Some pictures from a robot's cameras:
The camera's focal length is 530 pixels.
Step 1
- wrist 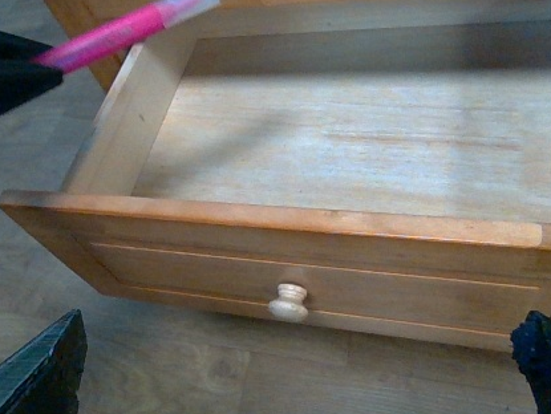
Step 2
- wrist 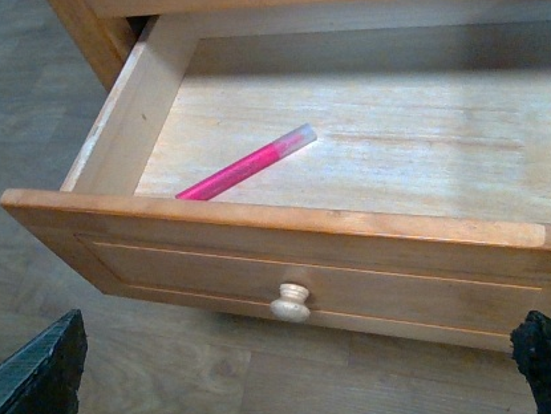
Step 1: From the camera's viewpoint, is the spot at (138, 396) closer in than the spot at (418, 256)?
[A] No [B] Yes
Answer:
A
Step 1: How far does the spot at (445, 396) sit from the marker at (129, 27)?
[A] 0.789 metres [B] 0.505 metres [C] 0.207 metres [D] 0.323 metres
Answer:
B
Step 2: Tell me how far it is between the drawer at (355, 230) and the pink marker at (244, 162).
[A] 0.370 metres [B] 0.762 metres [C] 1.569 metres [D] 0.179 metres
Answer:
D
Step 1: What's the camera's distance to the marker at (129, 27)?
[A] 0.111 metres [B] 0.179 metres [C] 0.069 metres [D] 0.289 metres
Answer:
D
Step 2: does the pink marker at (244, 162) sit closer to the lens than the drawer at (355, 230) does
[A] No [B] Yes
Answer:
A
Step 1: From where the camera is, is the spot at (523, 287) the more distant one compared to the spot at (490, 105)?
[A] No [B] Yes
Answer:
A
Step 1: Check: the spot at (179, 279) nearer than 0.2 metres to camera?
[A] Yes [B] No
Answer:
B
